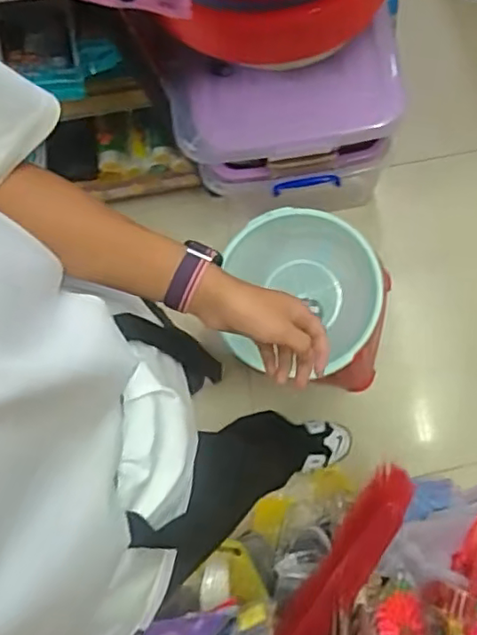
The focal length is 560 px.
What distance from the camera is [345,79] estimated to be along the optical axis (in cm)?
101.2

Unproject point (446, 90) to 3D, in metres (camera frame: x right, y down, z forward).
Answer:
(0.634, -0.704, 1.526)

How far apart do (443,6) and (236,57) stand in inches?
43.18

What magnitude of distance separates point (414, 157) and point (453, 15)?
0.53 meters

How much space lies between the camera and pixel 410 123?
1524 millimetres

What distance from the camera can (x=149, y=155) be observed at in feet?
4.57

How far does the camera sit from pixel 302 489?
1410 mm

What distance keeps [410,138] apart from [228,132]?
716mm

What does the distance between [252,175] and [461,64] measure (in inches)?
35.17

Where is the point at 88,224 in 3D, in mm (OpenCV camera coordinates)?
(-118, -88, 502)

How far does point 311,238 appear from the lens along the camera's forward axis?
3.902 feet

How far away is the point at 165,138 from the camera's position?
1.37 meters

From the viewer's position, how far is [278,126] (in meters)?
1.04

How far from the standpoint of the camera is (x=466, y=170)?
4.799 feet

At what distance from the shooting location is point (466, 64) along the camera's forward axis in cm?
154.8

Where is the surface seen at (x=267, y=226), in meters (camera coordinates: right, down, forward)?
(0.072, -0.207, 1.189)
